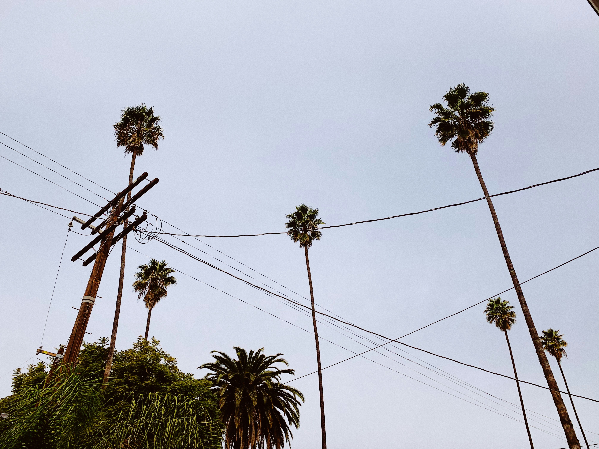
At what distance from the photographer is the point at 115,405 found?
20.8 m

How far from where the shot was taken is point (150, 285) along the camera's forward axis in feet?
134

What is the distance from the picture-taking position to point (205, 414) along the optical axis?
8727 mm

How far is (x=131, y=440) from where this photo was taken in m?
7.45

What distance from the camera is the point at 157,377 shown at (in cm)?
2545

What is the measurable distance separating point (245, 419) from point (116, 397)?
1008 cm

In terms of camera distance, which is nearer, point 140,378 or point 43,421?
point 43,421

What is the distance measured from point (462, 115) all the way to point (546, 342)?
38285 mm

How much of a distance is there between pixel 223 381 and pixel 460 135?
25437 mm

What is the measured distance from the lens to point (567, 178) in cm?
1086

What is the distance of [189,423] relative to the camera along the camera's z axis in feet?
26.0

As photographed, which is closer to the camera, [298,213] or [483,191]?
[483,191]

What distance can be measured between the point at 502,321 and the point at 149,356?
1554 inches

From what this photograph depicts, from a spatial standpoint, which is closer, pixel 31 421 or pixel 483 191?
pixel 31 421

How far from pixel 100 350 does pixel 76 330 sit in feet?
61.2

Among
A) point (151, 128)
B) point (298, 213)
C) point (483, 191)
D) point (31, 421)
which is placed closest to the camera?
point (31, 421)

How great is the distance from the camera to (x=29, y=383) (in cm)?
698

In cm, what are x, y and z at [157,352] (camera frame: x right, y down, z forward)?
(-959, 869, 2633)

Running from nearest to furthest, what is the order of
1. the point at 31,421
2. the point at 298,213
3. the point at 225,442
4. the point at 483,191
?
the point at 31,421, the point at 483,191, the point at 225,442, the point at 298,213

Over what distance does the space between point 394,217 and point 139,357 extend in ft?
65.3

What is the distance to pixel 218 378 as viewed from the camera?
30.0 metres

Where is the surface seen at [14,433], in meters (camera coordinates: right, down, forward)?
(-3.99, 2.93, 5.46)

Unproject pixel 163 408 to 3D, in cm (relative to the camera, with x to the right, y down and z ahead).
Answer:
(-276, 374, 788)
